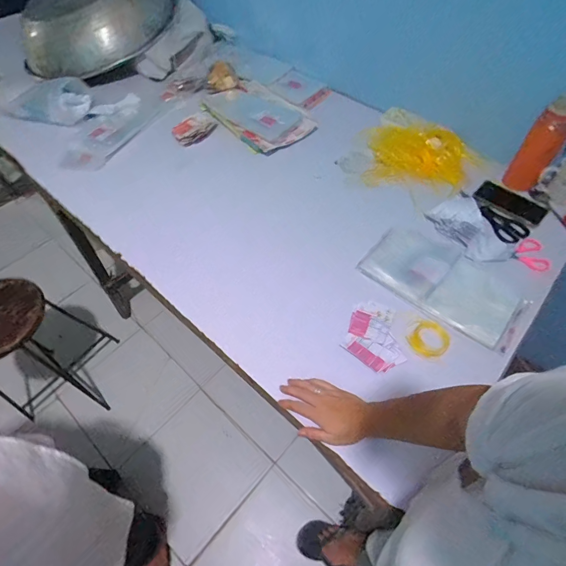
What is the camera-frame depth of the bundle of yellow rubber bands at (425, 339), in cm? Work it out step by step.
Opposite edges: (413, 326), (447, 351)
True size across the view ≈ 8.4 cm
Apparent size = sqrt((447 - 413)^2 + (351 - 326)^2) = 42 px
Focal length ≈ 360 px
Depth = focal length * true size / apparent size = 360 * 8.4 / 42 = 72.0 cm
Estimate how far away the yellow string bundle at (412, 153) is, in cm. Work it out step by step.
Opposite edges: (371, 152), (478, 159)
True size across the view ≈ 31.5 cm
Apparent size = sqrt((478 - 371)^2 + (159 - 152)^2) = 107 px
Depth = focal length * true size / apparent size = 360 * 31.5 / 107 = 106.0 cm
